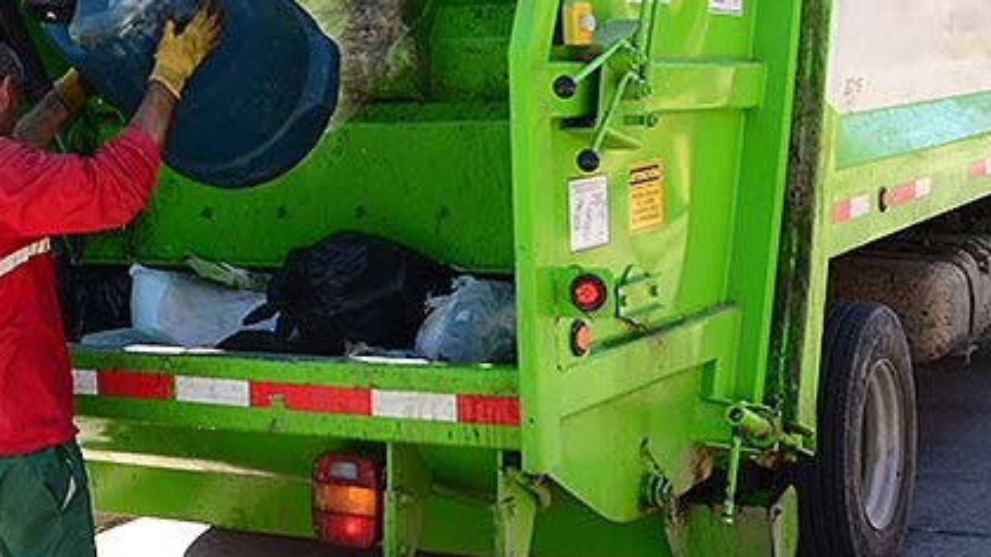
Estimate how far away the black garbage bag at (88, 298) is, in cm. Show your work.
Edge pixels: (68, 251), (68, 340)
True size ≈ 23.5 cm
Apparent size = 340 - 251 = 89 px
Focal length ≈ 1760 px
Depth = focal length × true size / apparent size = 1760 × 23.5 / 89 = 464.7 cm
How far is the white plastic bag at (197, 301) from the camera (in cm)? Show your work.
Edge pixels: (130, 270), (261, 303)
True size ≈ 34.6 cm
Apparent size = √((261 - 130)² + (303 - 270)²) = 135 px
Depth = focal length × true size / apparent size = 1760 × 34.6 / 135 = 451.1 cm
